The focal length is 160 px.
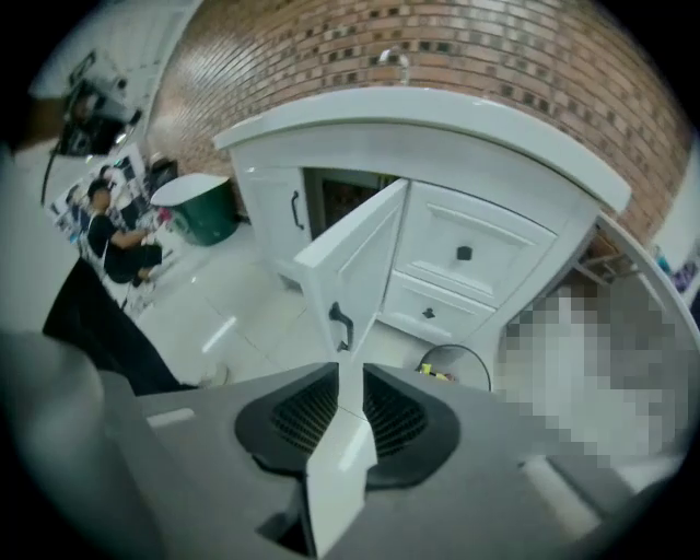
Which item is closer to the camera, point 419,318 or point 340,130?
point 340,130

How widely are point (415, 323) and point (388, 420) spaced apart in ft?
1.712

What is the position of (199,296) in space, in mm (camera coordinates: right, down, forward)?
(-1132, 129, 977)

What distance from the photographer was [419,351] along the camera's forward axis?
0.689m

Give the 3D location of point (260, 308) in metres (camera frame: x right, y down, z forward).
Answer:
(-0.552, 0.180, 0.931)

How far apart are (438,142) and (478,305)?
0.383 meters

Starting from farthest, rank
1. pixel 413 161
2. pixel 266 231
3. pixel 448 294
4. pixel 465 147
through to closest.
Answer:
1. pixel 266 231
2. pixel 448 294
3. pixel 413 161
4. pixel 465 147

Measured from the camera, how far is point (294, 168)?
38.2 centimetres

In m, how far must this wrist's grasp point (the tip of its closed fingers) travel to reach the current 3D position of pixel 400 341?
0.700

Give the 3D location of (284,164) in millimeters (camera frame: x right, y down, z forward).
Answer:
(-183, -319, 386)

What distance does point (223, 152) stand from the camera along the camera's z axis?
40.64 inches

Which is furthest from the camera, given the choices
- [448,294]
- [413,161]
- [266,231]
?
[266,231]

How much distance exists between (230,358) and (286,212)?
2.721 feet

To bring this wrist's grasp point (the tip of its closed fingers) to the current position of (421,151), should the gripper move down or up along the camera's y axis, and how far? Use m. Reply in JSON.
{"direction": "up", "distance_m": 0.273}

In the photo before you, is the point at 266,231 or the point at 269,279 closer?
the point at 266,231

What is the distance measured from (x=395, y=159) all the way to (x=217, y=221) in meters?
1.672

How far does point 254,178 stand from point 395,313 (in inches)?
27.45

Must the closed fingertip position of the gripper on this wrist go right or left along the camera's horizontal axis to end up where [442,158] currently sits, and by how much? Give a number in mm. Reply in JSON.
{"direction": "right", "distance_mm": 160}

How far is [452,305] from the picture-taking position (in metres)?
0.413

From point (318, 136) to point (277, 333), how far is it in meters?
0.885

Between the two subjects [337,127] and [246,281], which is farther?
[246,281]

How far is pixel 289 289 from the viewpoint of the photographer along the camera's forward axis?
3.329 ft

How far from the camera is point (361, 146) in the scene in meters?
0.272

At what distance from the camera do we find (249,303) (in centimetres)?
95.5

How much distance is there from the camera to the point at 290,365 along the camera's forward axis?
73.7 cm

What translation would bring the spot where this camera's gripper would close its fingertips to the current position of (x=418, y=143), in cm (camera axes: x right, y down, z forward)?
(12.1, -28.4, 11.6)

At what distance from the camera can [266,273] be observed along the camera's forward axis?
1.101 meters
